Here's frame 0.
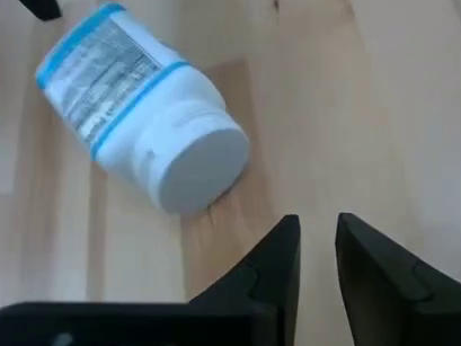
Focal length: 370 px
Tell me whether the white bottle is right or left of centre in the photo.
left
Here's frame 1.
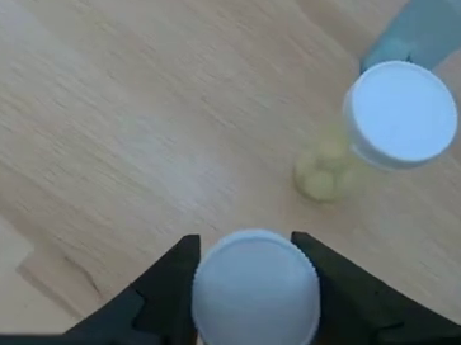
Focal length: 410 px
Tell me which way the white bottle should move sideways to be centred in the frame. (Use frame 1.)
left
